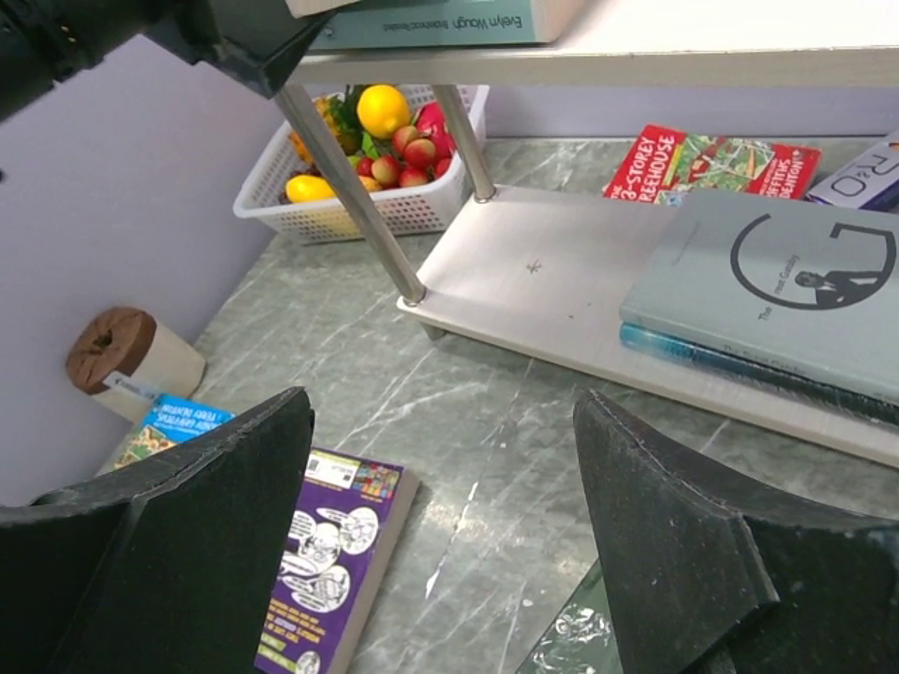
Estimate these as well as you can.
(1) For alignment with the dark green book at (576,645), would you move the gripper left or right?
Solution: Right
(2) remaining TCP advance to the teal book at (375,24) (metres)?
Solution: 0.24m
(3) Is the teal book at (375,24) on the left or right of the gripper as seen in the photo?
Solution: Left
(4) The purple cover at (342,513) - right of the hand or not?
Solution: Nope
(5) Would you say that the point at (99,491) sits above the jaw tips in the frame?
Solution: Nope
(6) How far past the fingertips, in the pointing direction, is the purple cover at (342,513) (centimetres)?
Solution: 12cm
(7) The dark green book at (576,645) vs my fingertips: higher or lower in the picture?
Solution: Lower
